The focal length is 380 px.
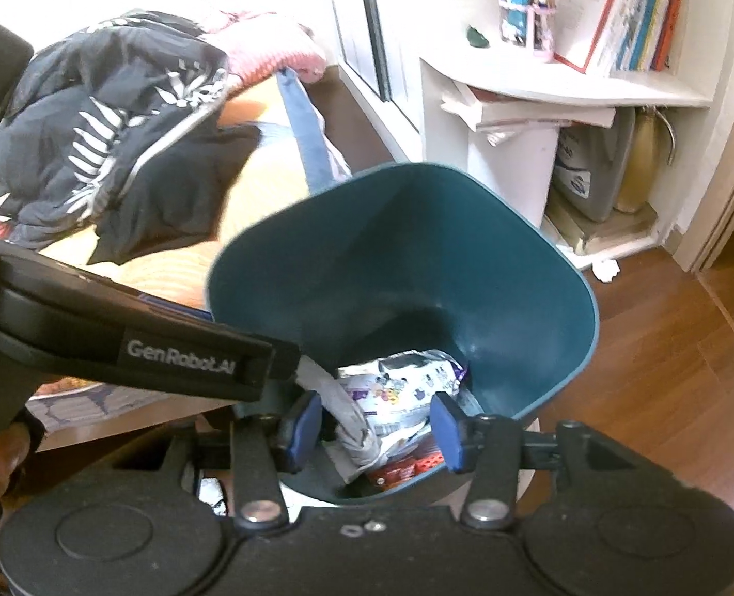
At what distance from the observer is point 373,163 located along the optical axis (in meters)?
1.078

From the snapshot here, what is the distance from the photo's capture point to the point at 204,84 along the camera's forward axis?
17.92 inches

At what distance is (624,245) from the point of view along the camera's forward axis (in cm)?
75.8

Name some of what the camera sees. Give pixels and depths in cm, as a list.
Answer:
- crumpled white paper (605, 270): 73.6 cm
- white wrapper (405, 388): 42.8 cm

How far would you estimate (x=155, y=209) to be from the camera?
377 millimetres

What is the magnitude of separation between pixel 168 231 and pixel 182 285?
0.068m

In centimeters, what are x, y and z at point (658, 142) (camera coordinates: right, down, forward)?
(61.1, -33.9, 58.8)

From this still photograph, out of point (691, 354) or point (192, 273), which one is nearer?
point (192, 273)

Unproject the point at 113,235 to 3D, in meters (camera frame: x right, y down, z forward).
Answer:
(-0.328, -0.084, 0.415)

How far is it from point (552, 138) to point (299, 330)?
0.563 metres

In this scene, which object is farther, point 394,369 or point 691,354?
point 691,354

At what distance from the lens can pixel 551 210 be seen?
2.599 ft

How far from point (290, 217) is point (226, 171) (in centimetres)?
18.7

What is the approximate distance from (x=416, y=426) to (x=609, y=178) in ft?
2.043

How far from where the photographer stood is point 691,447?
47.9cm

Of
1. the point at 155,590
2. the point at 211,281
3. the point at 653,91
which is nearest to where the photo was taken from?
the point at 155,590

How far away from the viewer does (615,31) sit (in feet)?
1.288

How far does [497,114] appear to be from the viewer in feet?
1.711
